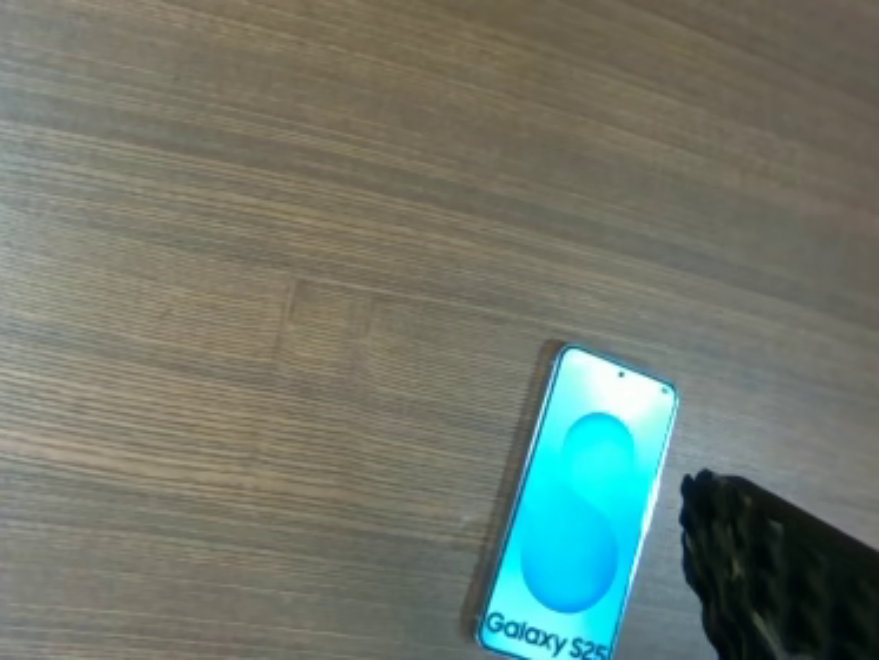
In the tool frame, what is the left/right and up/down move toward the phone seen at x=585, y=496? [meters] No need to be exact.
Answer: The gripper should go 0.11 m right and 0.20 m down.
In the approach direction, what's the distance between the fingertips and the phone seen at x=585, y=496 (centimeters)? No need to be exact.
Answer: Approx. 20 cm.
